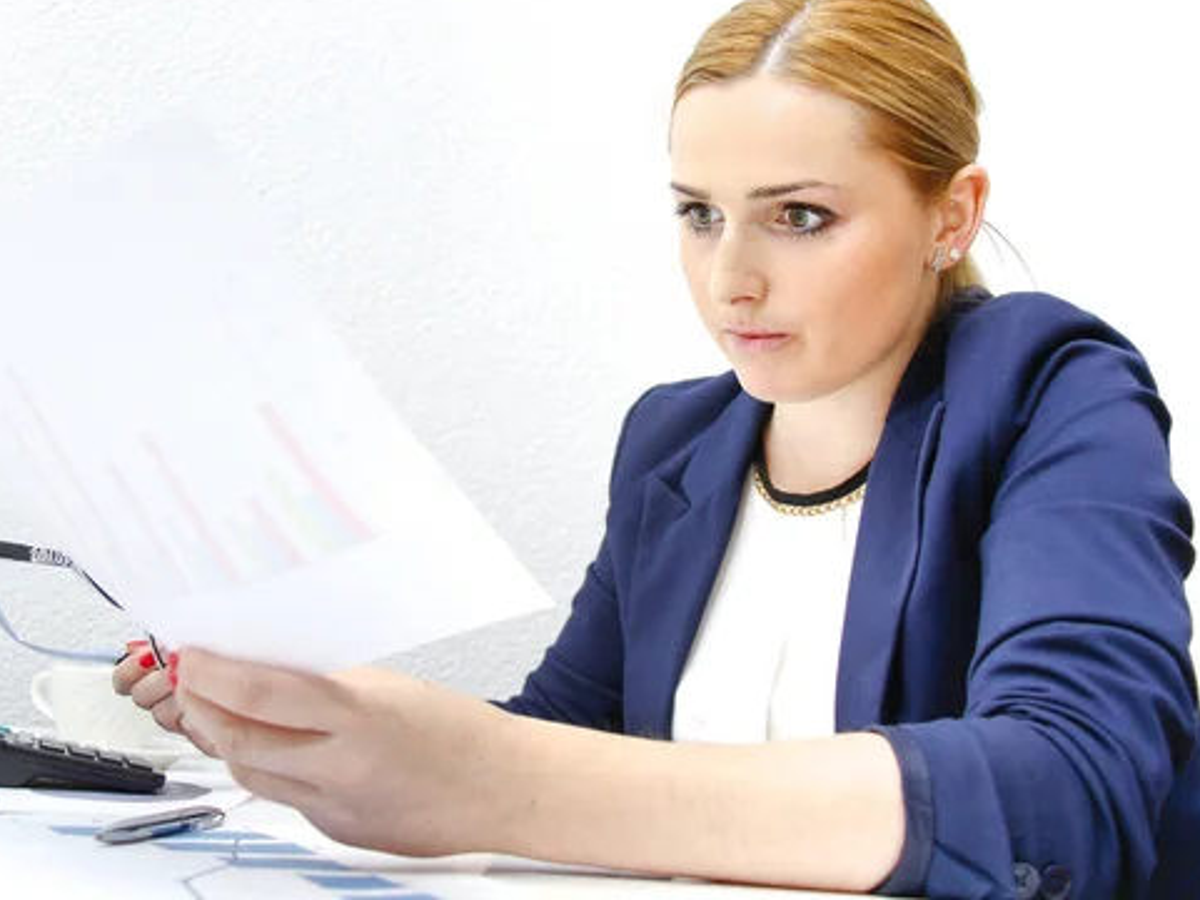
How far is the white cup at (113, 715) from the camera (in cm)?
119.2
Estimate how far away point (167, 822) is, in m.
0.797
